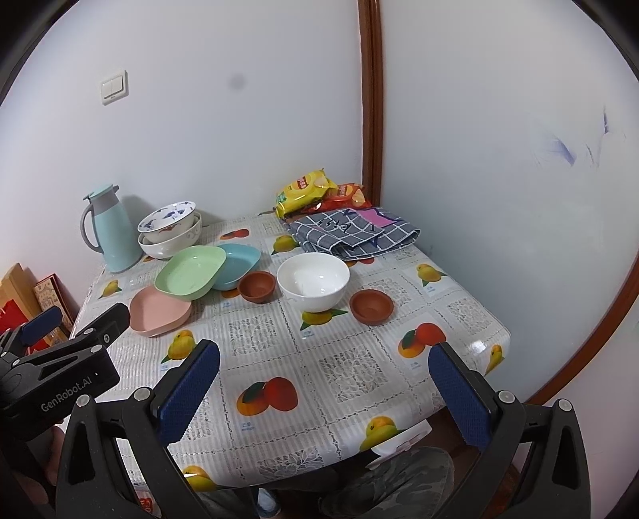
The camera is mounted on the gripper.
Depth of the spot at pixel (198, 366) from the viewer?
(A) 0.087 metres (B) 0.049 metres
A
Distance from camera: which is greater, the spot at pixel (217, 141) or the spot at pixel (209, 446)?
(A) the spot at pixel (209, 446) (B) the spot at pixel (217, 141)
B
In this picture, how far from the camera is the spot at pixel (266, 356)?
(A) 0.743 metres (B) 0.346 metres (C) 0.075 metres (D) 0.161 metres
B
